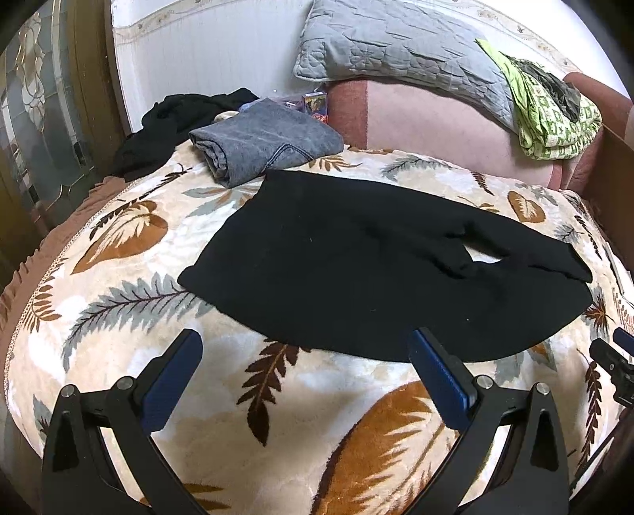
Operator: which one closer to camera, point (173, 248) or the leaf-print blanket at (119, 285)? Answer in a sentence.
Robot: For point (173, 248) versus the leaf-print blanket at (119, 285), closer to the camera is the leaf-print blanket at (119, 285).
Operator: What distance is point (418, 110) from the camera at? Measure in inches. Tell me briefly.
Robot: Along the camera's viewing axis, point (418, 110) is 18.1 inches out.
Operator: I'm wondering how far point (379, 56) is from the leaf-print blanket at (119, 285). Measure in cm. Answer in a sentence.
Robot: The leaf-print blanket at (119, 285) and point (379, 56) sit about 63.7 centimeters from each other.
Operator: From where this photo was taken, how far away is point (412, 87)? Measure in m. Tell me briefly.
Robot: The camera sees point (412, 87) at a depth of 0.444 meters.
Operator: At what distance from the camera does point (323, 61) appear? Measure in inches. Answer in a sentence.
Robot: From where the picture was taken, point (323, 61) is about 16.8 inches away.
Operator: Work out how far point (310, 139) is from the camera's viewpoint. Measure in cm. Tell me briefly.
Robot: Measured from the camera, point (310, 139) is 41.5 centimeters away.
